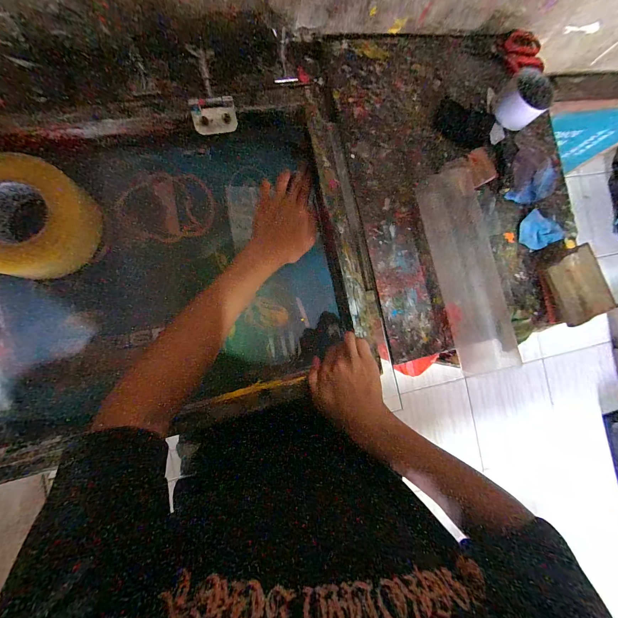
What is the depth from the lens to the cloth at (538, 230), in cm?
52.9
